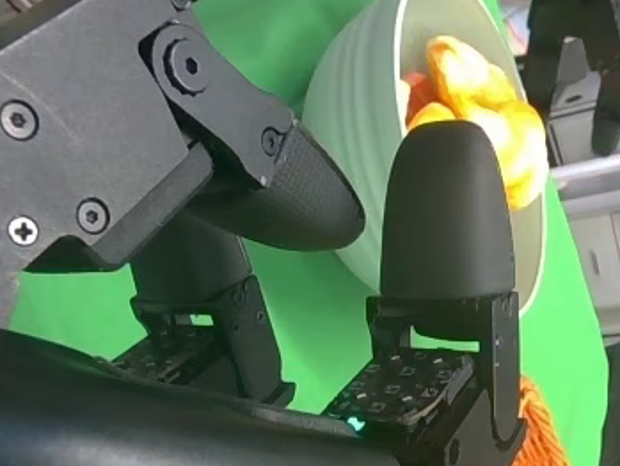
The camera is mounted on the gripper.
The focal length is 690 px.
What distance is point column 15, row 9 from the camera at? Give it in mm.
1070 mm
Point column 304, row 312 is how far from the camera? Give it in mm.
363 mm
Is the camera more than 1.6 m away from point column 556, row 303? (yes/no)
no
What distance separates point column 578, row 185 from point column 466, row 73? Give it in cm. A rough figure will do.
179 cm
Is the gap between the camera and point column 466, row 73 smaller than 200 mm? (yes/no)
no
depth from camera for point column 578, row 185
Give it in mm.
2036 mm
